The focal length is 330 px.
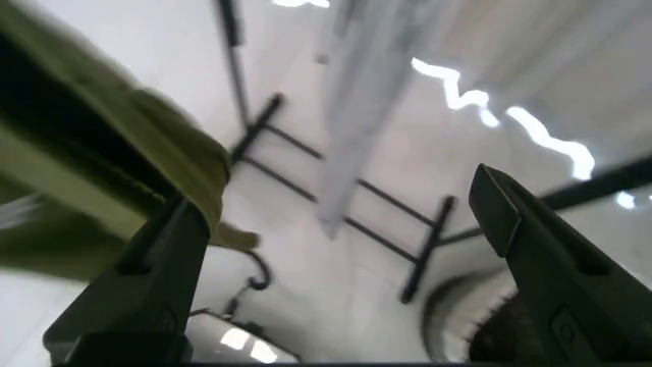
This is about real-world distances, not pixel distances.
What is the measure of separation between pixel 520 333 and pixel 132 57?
160.5cm

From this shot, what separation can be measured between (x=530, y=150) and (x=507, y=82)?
30.6 cm

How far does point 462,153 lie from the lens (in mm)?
1249

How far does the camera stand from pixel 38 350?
0.849 m

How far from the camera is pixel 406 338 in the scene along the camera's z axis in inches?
39.24

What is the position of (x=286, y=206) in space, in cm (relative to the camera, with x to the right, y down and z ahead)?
(-11.5, 8.1, 108.4)

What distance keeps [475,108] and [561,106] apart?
29.3 centimetres

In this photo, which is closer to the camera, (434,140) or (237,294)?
(237,294)

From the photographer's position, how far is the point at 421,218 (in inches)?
44.35

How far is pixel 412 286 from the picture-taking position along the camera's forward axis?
1.038 meters

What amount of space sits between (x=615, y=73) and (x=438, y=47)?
1.796ft

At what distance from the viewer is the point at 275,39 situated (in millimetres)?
1300

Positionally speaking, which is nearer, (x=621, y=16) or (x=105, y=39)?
(x=621, y=16)

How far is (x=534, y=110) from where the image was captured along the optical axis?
4.089ft

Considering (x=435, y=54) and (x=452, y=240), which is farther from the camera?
(x=435, y=54)

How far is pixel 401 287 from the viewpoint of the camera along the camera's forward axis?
104.6 cm

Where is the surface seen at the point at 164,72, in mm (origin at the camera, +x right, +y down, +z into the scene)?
(-574, -397, 1196)

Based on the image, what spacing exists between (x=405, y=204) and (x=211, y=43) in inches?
37.46

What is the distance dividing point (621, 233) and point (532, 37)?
84.5cm

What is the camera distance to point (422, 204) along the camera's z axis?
1151 millimetres

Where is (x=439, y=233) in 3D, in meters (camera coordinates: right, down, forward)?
(0.399, 0.177, 1.109)
